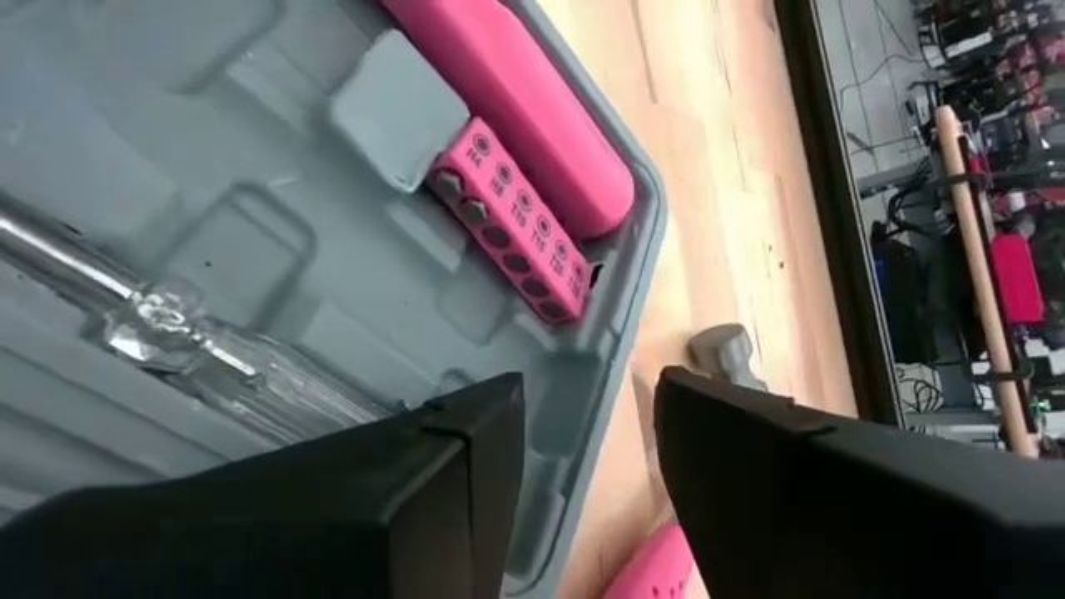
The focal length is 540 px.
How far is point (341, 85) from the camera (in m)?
0.108
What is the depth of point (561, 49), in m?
0.136
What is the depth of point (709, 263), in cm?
21.6
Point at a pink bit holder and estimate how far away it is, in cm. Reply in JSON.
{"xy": [518, 225], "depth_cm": 12.3}
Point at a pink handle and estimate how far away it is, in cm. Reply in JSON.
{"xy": [518, 92], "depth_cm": 12.4}
